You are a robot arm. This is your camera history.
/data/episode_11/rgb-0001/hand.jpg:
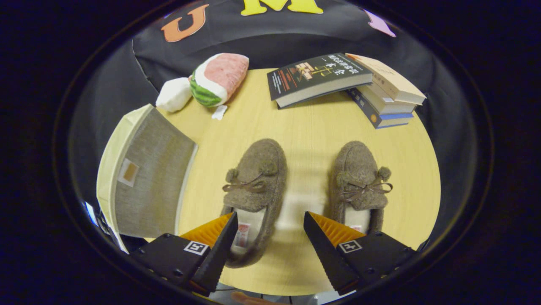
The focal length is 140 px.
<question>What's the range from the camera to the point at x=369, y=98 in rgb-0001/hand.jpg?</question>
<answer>That's 254 millimetres.</answer>
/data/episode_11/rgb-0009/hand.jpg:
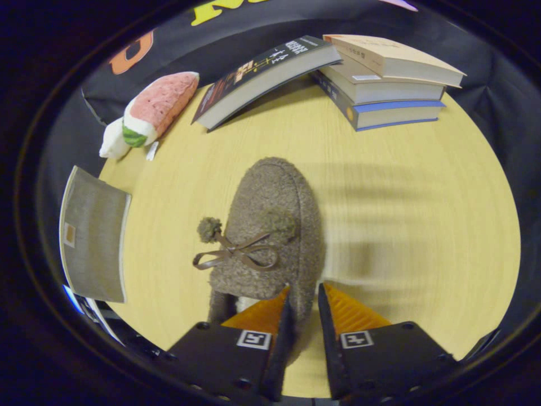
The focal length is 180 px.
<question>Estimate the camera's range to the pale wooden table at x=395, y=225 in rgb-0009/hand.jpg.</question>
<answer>Close to 153 millimetres.</answer>
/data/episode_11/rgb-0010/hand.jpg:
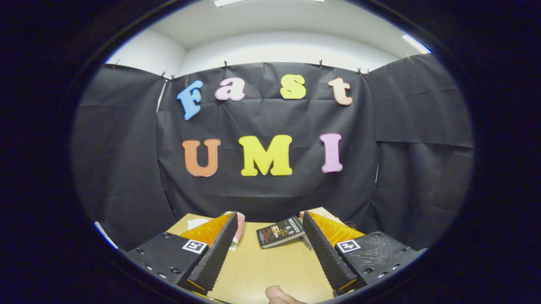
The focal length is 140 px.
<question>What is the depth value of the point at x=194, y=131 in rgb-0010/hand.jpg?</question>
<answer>Looks like 916 millimetres.</answer>
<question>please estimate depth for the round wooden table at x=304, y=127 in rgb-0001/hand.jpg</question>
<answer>The round wooden table at x=304, y=127 in rgb-0001/hand.jpg sits about 292 millimetres away.</answer>
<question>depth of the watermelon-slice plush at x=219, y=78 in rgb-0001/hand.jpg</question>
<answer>The depth is 288 millimetres.</answer>
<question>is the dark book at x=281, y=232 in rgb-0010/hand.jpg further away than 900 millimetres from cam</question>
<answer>No.</answer>
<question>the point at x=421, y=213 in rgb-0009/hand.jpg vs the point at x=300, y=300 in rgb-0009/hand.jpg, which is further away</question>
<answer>The farther one is the point at x=421, y=213 in rgb-0009/hand.jpg.</answer>
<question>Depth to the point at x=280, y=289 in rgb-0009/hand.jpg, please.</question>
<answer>Estimated at 123 millimetres.</answer>
